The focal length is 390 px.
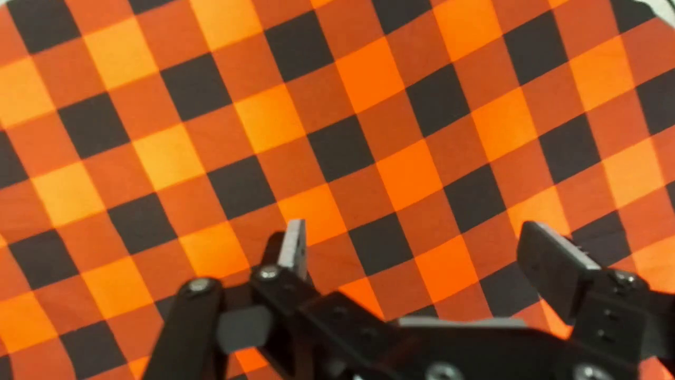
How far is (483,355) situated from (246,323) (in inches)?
2.56

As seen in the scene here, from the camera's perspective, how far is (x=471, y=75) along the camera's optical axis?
28.4 cm

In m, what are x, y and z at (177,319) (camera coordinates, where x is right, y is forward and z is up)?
(-0.040, 0.096, -0.032)

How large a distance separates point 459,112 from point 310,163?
0.117m

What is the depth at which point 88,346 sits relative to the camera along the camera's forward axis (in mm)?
311

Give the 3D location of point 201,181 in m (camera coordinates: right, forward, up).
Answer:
(-0.104, 0.292, 0.008)

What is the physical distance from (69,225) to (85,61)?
12.3 cm

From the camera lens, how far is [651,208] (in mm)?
300

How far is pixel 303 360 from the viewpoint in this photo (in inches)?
3.91

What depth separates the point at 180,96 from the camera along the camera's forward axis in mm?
284

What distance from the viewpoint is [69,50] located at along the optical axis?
278 millimetres

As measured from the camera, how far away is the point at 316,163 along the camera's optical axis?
291 millimetres

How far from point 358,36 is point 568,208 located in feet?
0.678

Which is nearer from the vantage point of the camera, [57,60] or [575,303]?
[575,303]

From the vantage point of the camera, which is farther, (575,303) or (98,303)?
(98,303)

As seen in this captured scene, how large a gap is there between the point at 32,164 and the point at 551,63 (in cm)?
39.2

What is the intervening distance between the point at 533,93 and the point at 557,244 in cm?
19.1

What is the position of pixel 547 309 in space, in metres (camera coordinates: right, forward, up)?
(0.166, 0.307, -0.093)

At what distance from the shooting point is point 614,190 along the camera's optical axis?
0.976 feet

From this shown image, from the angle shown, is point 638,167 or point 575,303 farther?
point 638,167

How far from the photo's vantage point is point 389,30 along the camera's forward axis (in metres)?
0.279
